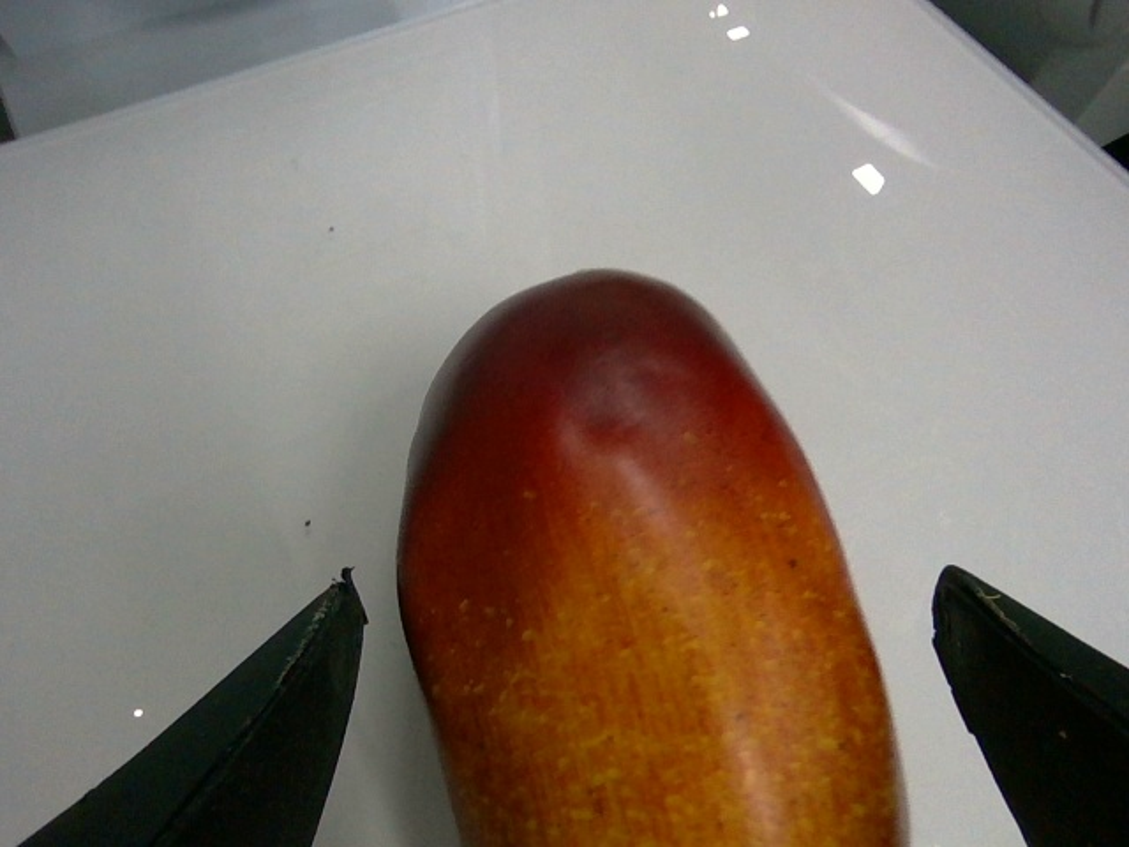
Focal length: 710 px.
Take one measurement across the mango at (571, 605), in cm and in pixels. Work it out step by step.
True size ≈ 5.6 cm
Opposite edges: (409, 650), (835, 534)
Apparent size = sqrt((835 - 409)^2 + (650 - 534)^2) = 442 px
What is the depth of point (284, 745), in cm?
7.8
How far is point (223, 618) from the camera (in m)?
0.140
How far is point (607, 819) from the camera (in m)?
0.071
